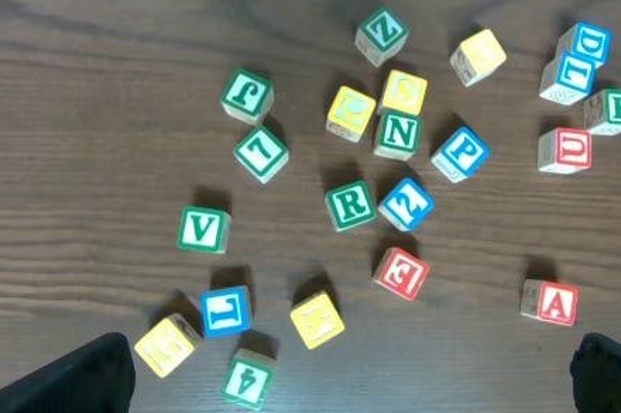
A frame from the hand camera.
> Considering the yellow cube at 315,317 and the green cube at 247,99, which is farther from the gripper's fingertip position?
green cube
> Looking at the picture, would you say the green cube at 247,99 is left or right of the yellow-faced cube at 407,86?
left
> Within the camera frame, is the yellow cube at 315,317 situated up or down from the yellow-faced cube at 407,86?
down
